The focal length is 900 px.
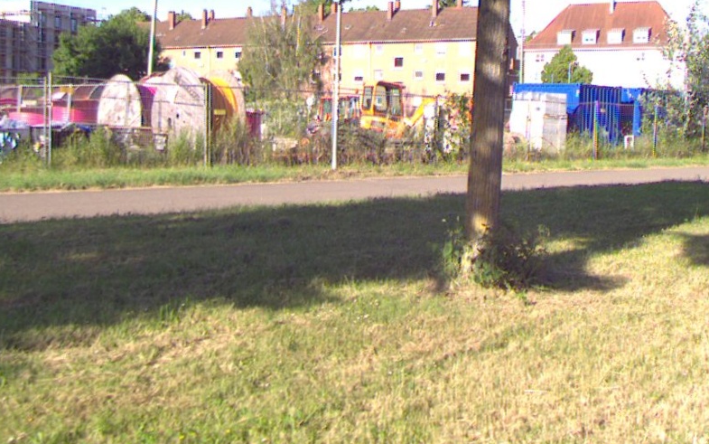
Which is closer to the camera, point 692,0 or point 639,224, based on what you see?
point 639,224

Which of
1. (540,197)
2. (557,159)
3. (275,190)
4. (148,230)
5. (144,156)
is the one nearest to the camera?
(148,230)

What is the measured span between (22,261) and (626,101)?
2823 centimetres

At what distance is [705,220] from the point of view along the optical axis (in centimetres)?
1200

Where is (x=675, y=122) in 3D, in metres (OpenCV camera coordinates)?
(11.31, -3.40, 31.71)

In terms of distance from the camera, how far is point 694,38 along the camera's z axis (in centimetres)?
3146

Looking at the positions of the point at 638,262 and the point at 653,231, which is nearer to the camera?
the point at 638,262

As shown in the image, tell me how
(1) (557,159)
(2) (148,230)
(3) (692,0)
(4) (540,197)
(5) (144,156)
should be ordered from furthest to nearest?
(3) (692,0) > (1) (557,159) > (5) (144,156) > (4) (540,197) > (2) (148,230)

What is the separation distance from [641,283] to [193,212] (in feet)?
18.6

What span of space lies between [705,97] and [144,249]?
98.9 feet

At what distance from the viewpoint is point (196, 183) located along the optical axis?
53.2ft

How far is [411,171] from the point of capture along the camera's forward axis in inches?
807

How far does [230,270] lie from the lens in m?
8.28

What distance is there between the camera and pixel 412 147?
23.1 metres

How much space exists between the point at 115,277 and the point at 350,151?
1422 cm

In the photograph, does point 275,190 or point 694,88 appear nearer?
point 275,190

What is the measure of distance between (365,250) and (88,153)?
10.3 m

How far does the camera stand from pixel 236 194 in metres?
14.6

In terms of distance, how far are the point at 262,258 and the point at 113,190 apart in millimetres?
6720

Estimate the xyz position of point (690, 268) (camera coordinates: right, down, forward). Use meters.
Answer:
(3.20, 0.41, 8.68)

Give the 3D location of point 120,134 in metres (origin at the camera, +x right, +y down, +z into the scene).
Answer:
(-5.04, -1.81, 19.11)

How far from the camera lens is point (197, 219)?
35.7 ft

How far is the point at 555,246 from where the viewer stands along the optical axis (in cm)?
989
